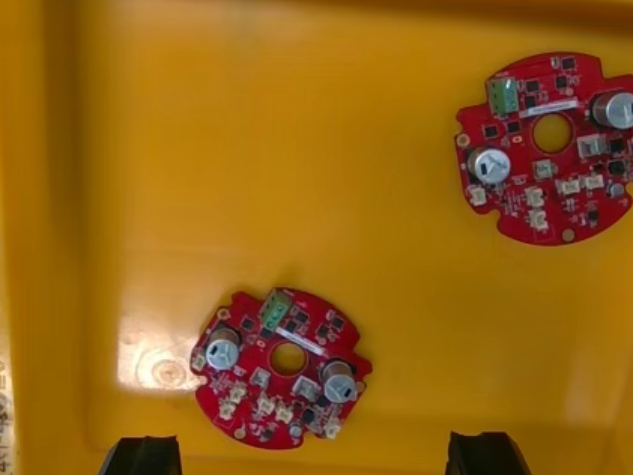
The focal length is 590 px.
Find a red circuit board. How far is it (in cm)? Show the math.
Pixel: (588, 184)
Endpoints: (539, 56), (571, 243)
Span in pixels = √((571 - 539)² + (243 - 56)²) = 190 px
Actual span ≈ 9.0 cm
Depth = focal length · actual span / span in pixels = 590 · 9.0 / 190 = 27.9 cm
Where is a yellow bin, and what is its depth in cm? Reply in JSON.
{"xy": [137, 124], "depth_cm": 28.3}
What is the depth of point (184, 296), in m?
0.311
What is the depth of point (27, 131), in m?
0.246
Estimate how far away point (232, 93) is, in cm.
27.8
